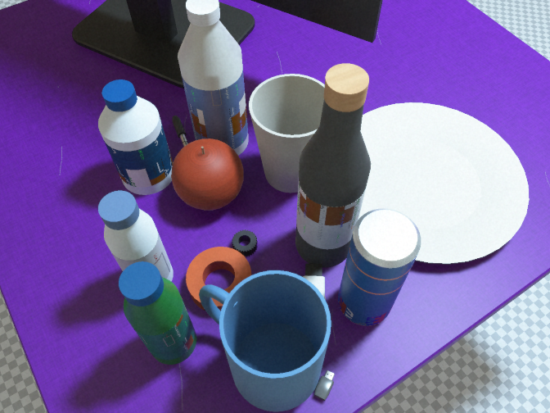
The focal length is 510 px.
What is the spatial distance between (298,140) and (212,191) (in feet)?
0.339

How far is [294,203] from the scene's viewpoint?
0.569 m

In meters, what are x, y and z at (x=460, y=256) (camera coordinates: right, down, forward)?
(0.188, 0.051, 0.513)

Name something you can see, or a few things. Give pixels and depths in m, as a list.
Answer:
- plug (324, 386): 0.453 m
- cup (289, 115): 0.562 m
- can (377, 265): 0.382 m
- bottle (135, 139): 0.501 m

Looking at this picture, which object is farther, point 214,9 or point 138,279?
point 214,9

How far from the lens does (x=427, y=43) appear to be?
713 mm

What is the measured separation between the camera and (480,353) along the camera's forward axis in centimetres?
108.0

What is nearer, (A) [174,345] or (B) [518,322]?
(A) [174,345]

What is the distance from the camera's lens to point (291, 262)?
529 mm

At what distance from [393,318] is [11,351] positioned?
927mm

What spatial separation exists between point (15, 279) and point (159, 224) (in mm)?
153

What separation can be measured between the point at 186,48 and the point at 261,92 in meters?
0.085

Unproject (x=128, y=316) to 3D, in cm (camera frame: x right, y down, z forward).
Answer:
(-11.3, 8.5, 39.4)

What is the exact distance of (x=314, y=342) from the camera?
46.4 cm

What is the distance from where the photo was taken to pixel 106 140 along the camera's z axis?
50.8 cm

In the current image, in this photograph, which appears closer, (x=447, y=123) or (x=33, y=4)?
(x=447, y=123)

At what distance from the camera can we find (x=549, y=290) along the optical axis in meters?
1.156

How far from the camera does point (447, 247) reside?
1.715ft
